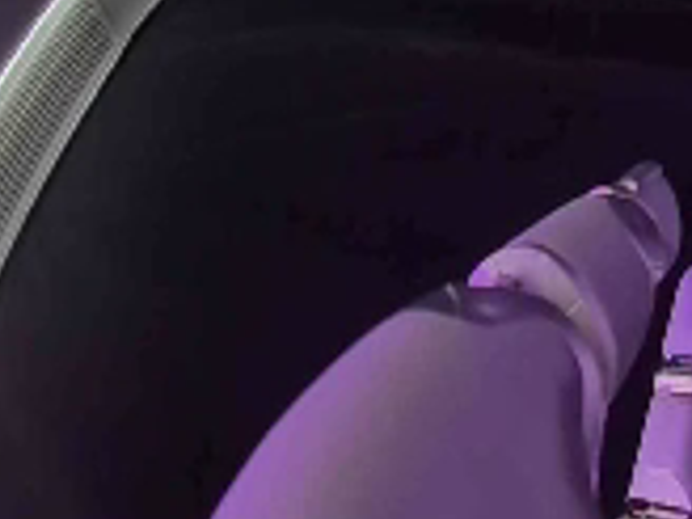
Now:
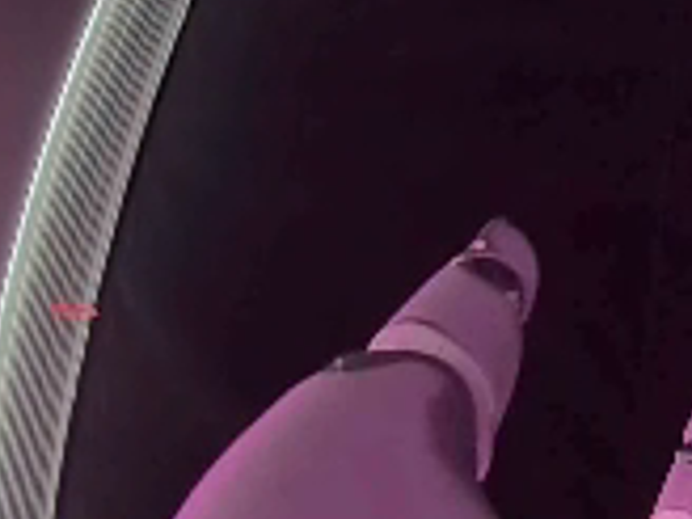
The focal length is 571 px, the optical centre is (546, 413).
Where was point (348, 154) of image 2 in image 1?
[230, 279]
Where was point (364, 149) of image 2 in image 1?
[247, 278]
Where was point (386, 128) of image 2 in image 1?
[270, 262]
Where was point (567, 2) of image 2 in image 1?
[456, 171]
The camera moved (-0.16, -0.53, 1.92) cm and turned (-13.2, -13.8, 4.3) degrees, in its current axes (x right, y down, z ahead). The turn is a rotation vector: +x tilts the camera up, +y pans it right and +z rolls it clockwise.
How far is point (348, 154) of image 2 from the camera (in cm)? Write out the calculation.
In image 1: (230, 279)
Lens distortion: too large to triangulate
Estimated depth ≈ 77.8 cm
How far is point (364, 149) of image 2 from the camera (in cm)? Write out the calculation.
In image 1: (247, 278)
Lens distortion: too large to triangulate
Estimated depth ≈ 76.4 cm
